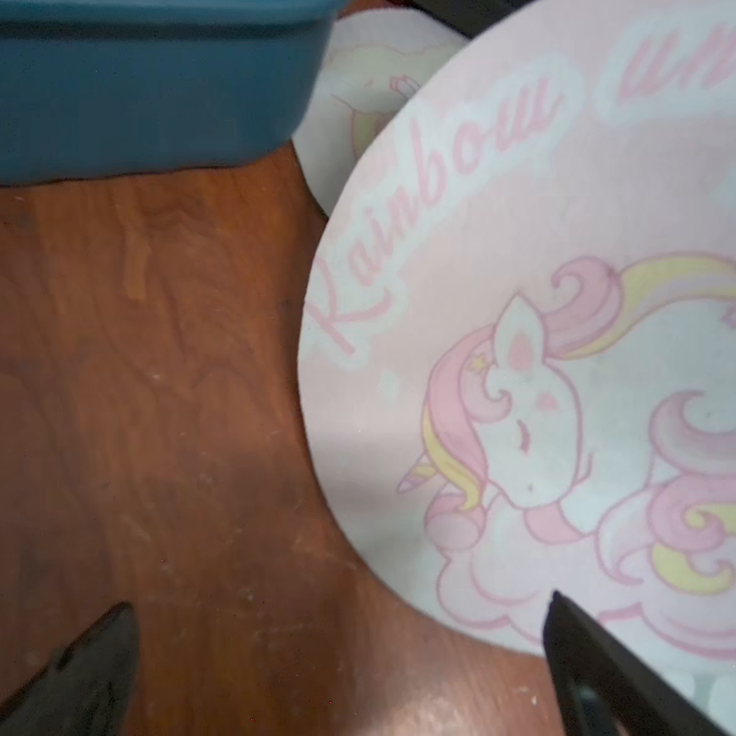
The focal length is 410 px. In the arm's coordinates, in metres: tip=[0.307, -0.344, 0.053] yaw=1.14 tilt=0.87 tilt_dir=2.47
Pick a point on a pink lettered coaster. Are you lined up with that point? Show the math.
Pink lettered coaster: at (654, 185)
Where the gripper would land, going straight down: (313, 594)
Gap right in the image ≈ 0.092 m
Gap up in the image ≈ 0.112 m
Image right, in the arm's axes = (cos(yaw), sin(yaw)) = (cos(1.14), sin(1.14)) = (0.418, 0.909)
Image up, in the arm's axes = (-sin(yaw), cos(yaw)) = (-0.909, 0.418)
Move = gap right × image right + gap up × image up = 0.092 × (0.418, 0.909) + 0.112 × (-0.909, 0.418) = (-0.063, 0.130) m
Goal = tip + move = (0.307, -0.344) + (-0.063, 0.130) = (0.244, -0.214) m
Length of the move = √((-0.063)² + 0.130²) = 0.144 m
Lined up (within 0.02 m)? 0.144 ≥ 0.02, so no
